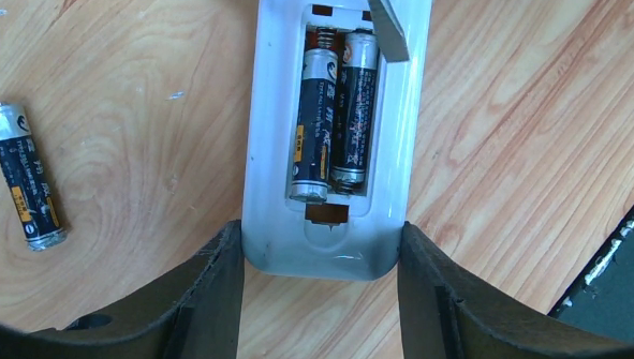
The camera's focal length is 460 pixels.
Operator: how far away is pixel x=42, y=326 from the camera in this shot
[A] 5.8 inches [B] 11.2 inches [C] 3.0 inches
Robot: [A] 5.8 inches
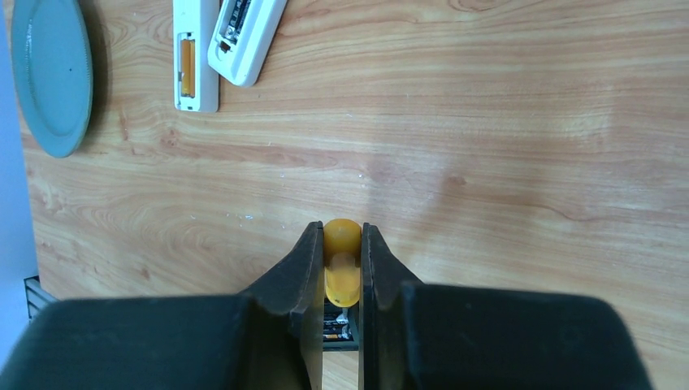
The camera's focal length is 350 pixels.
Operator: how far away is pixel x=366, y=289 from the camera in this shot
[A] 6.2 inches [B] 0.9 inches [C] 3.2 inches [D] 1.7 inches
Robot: [C] 3.2 inches
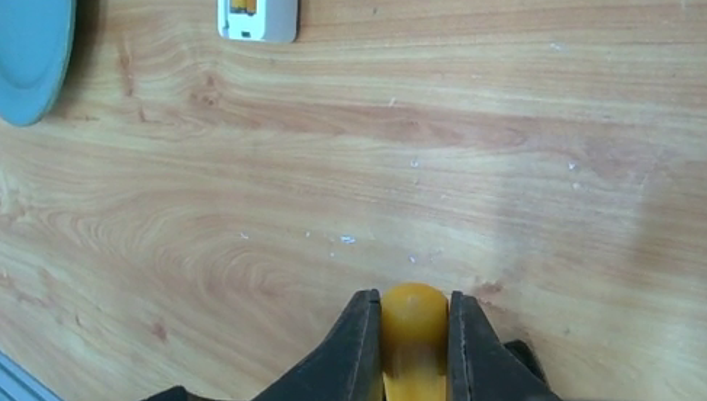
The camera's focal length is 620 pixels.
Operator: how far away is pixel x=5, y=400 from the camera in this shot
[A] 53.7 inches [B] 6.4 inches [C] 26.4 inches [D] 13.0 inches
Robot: [C] 26.4 inches
